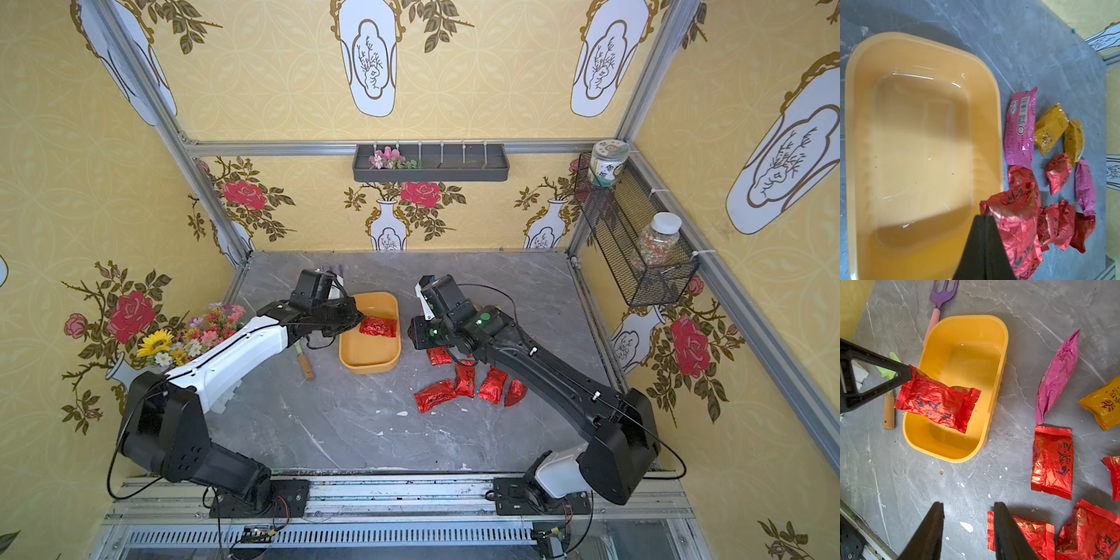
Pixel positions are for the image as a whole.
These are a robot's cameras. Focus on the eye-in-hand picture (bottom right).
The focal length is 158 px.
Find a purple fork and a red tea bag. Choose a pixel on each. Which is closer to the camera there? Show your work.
Purple fork: pixel (943, 292), depth ≈ 40.9 cm
Red tea bag: pixel (938, 402), depth ≈ 18.5 cm
Depths: 18.5 < 40.9
Closer to the camera: red tea bag
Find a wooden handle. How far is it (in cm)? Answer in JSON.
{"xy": [889, 411], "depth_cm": 38.4}
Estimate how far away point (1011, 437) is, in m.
0.290
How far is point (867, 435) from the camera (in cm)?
41.9
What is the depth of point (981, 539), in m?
0.277
